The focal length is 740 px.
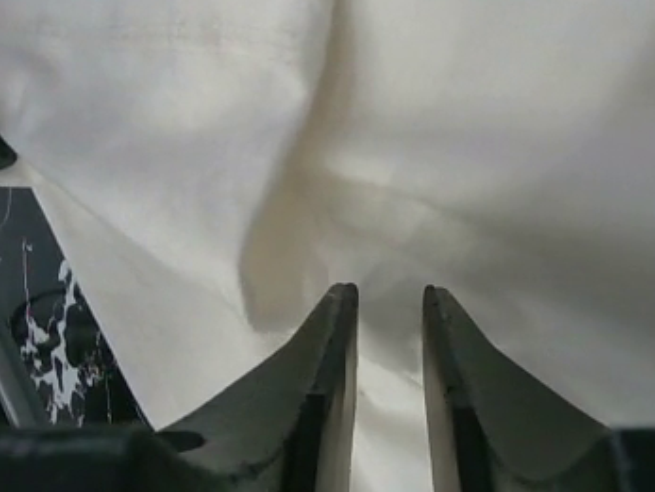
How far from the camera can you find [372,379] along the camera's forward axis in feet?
0.591

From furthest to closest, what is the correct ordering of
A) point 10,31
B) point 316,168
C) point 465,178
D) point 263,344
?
point 10,31 → point 263,344 → point 316,168 → point 465,178

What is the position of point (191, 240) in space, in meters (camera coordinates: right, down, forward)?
(-0.033, -0.002, 0.184)

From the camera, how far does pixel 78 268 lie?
29.9cm

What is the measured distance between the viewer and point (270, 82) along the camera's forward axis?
0.173 metres

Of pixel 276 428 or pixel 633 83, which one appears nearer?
pixel 276 428

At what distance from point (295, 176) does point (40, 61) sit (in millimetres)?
115

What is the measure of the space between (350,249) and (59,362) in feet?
0.772

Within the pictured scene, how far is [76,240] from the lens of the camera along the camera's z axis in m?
0.299

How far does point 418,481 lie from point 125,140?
0.120 metres

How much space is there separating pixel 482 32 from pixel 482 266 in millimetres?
48

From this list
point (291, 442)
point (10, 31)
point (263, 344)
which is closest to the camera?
point (291, 442)

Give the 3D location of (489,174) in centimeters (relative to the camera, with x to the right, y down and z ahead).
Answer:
(3.3, -1.5, 14.7)

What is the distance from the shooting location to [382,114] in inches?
6.42

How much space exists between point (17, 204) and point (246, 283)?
24.3cm

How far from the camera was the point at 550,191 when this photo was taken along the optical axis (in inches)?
5.49

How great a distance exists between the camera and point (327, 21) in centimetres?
16.2

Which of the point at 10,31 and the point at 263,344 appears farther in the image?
the point at 10,31

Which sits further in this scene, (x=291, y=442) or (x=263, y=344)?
(x=263, y=344)

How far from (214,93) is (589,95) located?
0.312 ft

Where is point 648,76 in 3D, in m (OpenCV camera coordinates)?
(0.056, -0.030, 0.123)

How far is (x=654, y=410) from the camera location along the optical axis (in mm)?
134

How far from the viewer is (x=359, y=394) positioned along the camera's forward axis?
0.184m
